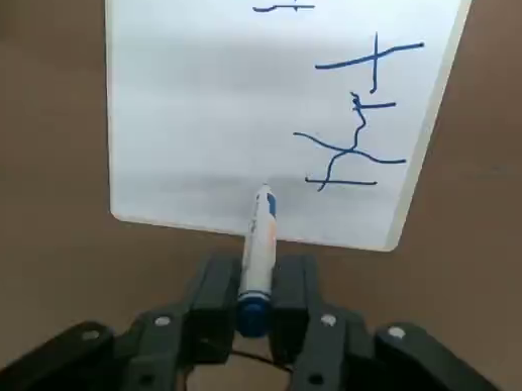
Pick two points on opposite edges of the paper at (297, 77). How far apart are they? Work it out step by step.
Physical span ≈ 22.2 cm
Edge pixels: (108, 77), (446, 77)
Span in pixels = 446 - 108 = 338 px
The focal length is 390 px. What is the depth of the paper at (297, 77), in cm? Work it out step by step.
Distance = focal length × physical span / span in pixels = 390 × 22.2 / 338 = 25.6 cm
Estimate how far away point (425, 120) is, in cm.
26.6
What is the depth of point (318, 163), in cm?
27.8
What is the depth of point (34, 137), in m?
0.272
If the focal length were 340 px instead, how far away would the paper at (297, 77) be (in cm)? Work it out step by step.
Distance = focal length × physical span / span in pixels = 340 × 22.2 / 338 = 22.3 cm
